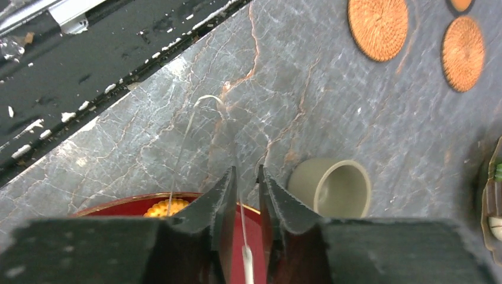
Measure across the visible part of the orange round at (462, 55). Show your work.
Physical size ≈ 10.8 cm
Endpoints: (461, 92), (465, 16)
Size in pixels = √((465 − 461)² + (92 − 16)²) = 76 px
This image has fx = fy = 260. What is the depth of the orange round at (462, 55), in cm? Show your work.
Depth = focal length × physical size ÷ size in pixels = 260 × 10.8 ÷ 76 = 36.9 cm
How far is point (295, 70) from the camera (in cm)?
25.0
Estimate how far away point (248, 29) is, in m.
0.23
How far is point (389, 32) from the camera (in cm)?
30.1
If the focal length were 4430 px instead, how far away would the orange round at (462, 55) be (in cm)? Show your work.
Depth = focal length × physical size ÷ size in pixels = 4430 × 10.8 ÷ 76 = 629.5 cm
